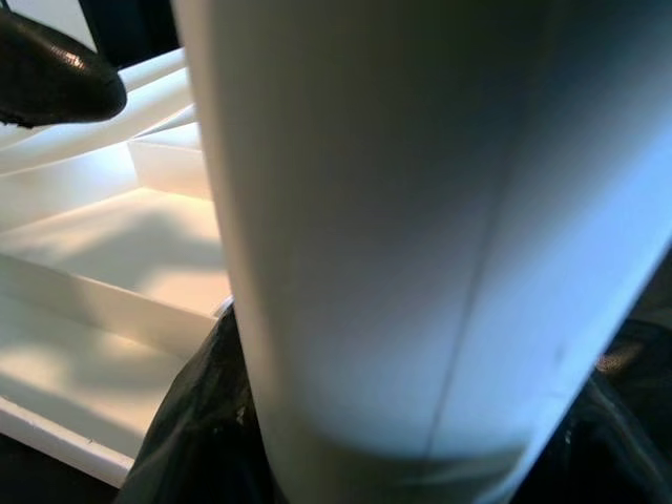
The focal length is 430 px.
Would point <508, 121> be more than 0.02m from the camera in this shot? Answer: yes
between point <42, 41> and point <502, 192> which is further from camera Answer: point <42, 41>
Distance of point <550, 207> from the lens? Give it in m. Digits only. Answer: 0.044
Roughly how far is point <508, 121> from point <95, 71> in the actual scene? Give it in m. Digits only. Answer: 0.103
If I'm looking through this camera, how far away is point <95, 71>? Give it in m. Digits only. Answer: 0.103
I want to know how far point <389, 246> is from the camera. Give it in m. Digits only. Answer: 0.046
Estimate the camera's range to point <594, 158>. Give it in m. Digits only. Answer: 0.043
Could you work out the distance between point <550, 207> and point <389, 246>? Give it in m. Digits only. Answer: 0.018
